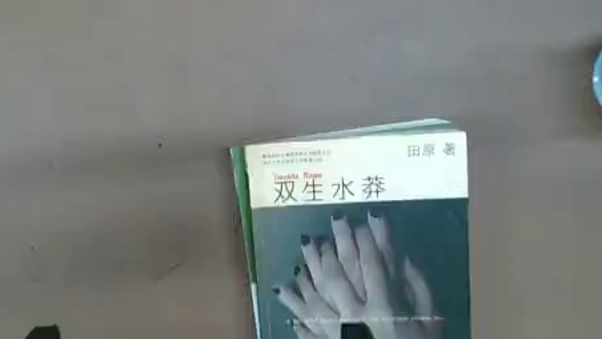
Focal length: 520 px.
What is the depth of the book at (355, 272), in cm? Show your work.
True size: about 17.1 cm
Edges: (249, 278), (467, 266)
Size in pixels = sqrt((467 - 249)^2 + (278 - 266)^2) = 218 px
Depth = focal length * true size / size in pixels = 520 * 17.1 / 218 = 40.8 cm
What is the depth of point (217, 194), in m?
0.464
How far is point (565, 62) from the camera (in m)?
0.433
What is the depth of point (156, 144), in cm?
46.5
